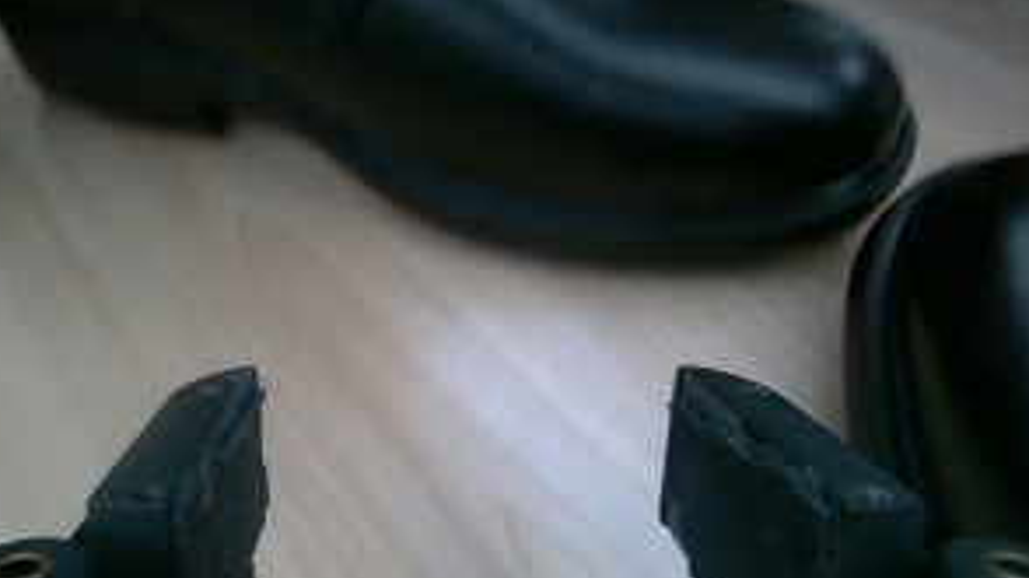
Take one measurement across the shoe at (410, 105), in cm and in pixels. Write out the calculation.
Physical size ~ 25.1 cm
Opposite edges: (89, 105), (904, 105)
Size in the image = 904 - 89 = 815 px
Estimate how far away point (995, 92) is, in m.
0.215
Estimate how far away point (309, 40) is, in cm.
19.9
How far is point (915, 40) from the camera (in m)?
0.230
